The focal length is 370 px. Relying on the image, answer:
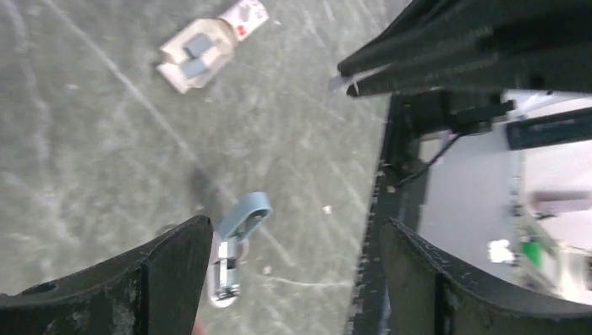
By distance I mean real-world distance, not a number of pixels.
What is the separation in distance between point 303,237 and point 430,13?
276 millimetres

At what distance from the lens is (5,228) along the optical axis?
0.23 m

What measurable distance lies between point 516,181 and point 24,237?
95.2 cm

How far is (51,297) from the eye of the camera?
0.07 meters

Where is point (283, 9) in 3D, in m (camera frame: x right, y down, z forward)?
(-0.013, -0.179, 0.421)

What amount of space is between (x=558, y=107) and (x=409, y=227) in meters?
0.54

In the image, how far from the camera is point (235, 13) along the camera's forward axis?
1.137 ft

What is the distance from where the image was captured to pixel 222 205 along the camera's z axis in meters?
0.34

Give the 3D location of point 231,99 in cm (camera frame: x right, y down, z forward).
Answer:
(-6.2, -6.5, 35.8)

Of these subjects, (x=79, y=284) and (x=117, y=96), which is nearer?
(x=79, y=284)

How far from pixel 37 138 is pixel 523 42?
0.29m

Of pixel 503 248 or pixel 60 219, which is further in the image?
pixel 503 248

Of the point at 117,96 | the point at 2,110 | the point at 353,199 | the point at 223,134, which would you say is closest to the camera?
the point at 2,110

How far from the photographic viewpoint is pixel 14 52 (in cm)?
25.1

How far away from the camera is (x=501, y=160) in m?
0.81

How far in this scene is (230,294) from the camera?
31.3 centimetres

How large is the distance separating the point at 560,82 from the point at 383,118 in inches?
15.52

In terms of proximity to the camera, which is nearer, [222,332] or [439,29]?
[439,29]

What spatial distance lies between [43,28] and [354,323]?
1.359 ft

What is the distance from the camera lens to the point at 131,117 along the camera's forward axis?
0.29 meters

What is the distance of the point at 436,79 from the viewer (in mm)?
159

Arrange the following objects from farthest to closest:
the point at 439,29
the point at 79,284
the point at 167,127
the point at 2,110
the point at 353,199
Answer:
the point at 353,199, the point at 167,127, the point at 2,110, the point at 439,29, the point at 79,284

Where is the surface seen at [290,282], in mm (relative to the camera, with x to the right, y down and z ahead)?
(-5, 120, 377)
